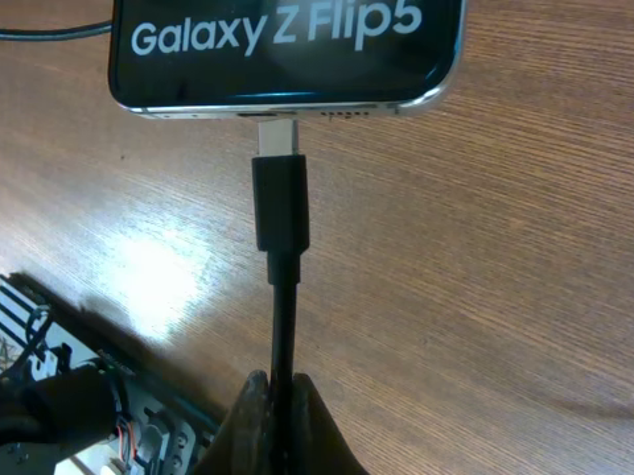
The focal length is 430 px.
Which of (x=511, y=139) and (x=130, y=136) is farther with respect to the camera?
(x=130, y=136)

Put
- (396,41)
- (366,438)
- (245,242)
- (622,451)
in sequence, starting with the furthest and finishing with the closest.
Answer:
(245,242) > (366,438) > (622,451) > (396,41)

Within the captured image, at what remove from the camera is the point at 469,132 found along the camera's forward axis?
24.3 cm

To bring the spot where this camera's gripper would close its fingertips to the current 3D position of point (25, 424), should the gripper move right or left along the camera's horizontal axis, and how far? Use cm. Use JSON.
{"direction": "left", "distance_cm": 17.6}

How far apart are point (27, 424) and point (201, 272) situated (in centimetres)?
15.0

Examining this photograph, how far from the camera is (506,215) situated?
23.8cm

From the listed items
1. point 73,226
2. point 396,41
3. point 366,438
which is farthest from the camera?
point 73,226

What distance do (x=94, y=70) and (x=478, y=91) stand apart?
1.085 feet

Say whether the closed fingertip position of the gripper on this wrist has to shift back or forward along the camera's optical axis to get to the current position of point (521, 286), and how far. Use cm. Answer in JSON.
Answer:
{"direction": "forward", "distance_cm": 14.1}

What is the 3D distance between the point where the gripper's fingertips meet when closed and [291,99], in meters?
0.062

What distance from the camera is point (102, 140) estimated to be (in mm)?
375

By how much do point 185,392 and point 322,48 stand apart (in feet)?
1.095

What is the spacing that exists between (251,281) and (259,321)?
0.029 m

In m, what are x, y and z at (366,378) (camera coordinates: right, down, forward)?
(0.031, 0.090, 0.276)

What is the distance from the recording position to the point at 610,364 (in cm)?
22.1

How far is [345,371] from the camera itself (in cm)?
28.3

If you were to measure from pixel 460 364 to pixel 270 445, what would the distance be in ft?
0.673

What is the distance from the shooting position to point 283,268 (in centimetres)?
8.8

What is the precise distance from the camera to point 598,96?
21.7 cm

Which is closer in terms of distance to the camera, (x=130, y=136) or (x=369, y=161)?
(x=369, y=161)

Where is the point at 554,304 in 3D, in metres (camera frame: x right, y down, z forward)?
(0.122, 0.034, 0.230)

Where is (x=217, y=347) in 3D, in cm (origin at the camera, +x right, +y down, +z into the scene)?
(-7.8, 8.6, 32.8)

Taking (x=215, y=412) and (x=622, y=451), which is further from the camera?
(x=215, y=412)

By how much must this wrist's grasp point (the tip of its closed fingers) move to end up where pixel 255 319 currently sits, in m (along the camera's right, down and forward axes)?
(-0.038, 0.026, 0.216)

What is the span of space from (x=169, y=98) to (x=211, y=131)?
0.251 metres

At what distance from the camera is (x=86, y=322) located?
1.302 ft

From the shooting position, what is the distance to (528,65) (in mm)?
229
